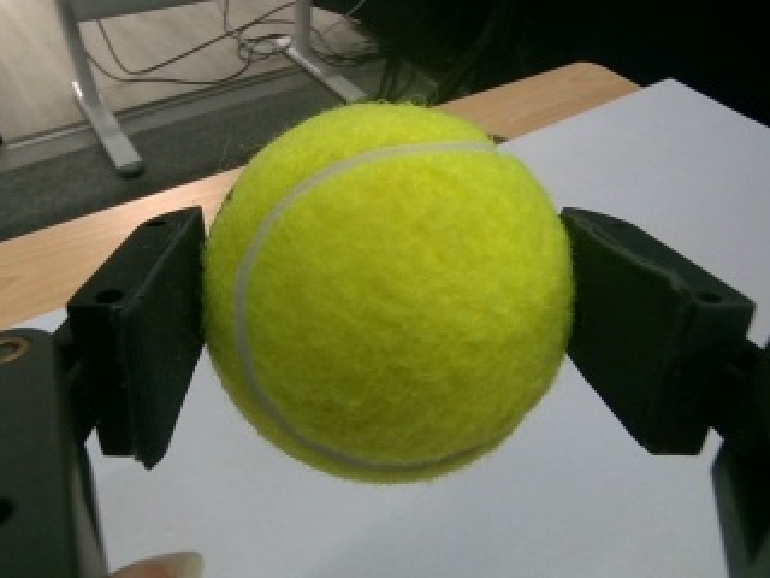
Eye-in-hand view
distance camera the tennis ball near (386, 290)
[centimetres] 7.9
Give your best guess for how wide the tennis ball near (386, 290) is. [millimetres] 65
